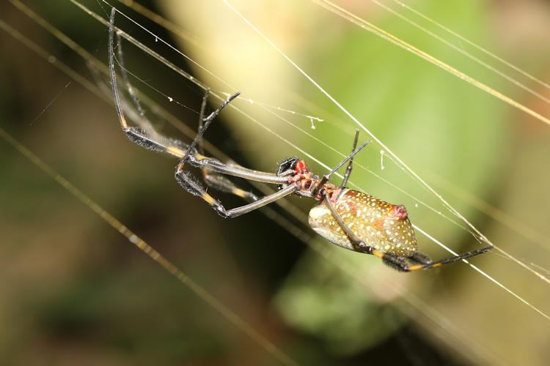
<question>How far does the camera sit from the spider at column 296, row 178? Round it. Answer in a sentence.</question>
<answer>I'd estimate 15 cm.</answer>
